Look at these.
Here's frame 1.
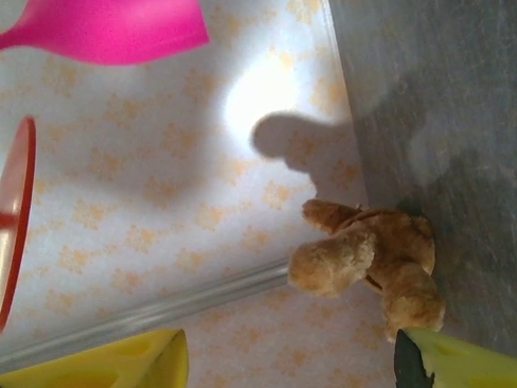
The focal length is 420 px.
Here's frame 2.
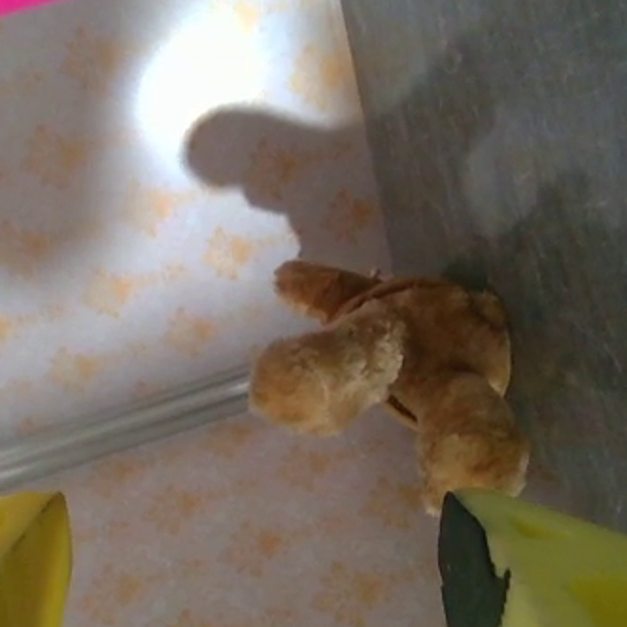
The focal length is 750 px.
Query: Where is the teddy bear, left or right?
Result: right
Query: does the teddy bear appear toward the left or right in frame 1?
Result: right
